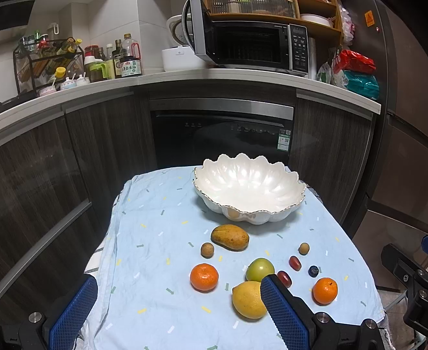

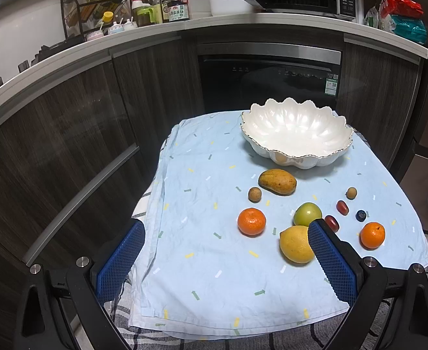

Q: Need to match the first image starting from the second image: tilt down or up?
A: Up.
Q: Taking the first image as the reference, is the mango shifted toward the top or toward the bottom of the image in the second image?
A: Toward the top.
